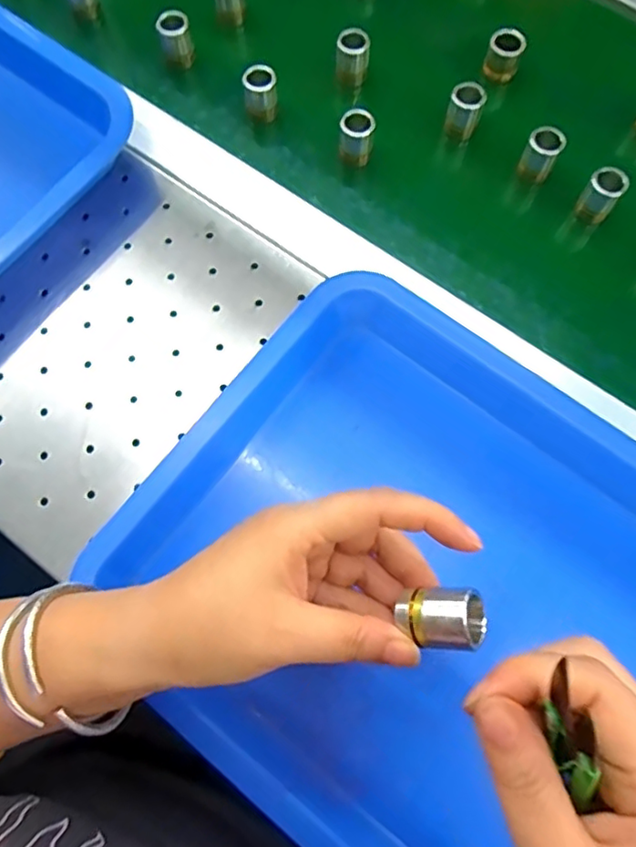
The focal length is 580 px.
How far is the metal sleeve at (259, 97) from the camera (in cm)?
42.1
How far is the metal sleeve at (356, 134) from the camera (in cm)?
41.1
